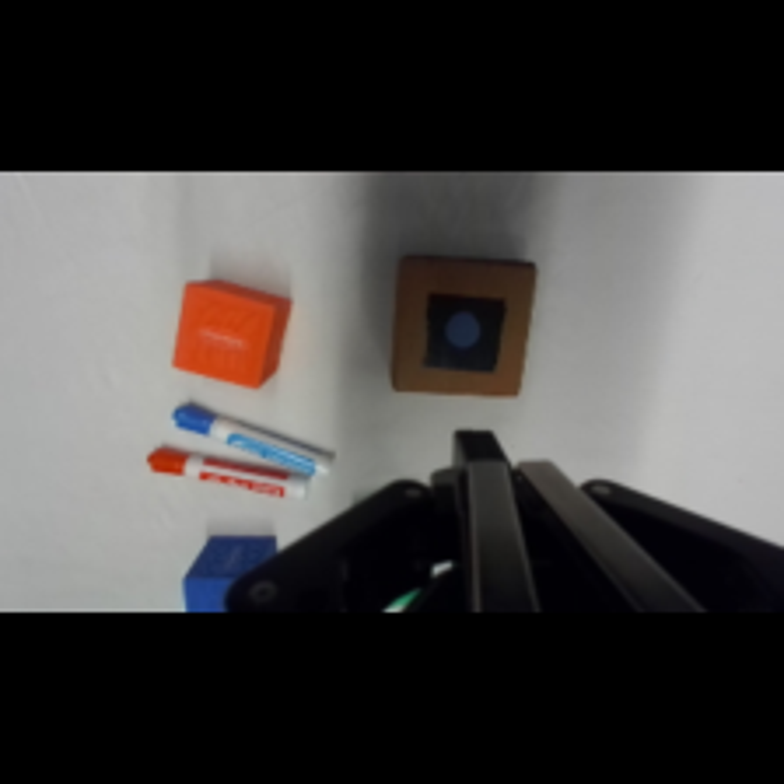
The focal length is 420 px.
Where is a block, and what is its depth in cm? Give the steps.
Pixel: (460, 323)
Endpoints: (459, 395), (468, 259)
Apparent span = sqrt((468 - 459)**2 + (395 - 259)**2) = 136 px
True span ~ 9.0 cm
Distance = focal length * true span / apparent span = 420 * 9.0 / 136 = 27.8 cm
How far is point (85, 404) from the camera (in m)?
0.326
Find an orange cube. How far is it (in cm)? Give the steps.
Pixel: (229, 334)
Endpoints: (219, 379), (242, 288)
Apparent span = sqrt((242 - 219)**2 + (379 - 288)**2) = 94 px
True span ~ 6.0 cm
Distance = focal length * true span / apparent span = 420 * 6.0 / 94 = 26.8 cm
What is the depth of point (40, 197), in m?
0.288
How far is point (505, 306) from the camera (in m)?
0.277
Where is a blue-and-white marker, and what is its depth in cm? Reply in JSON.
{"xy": [274, 449], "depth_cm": 32.9}
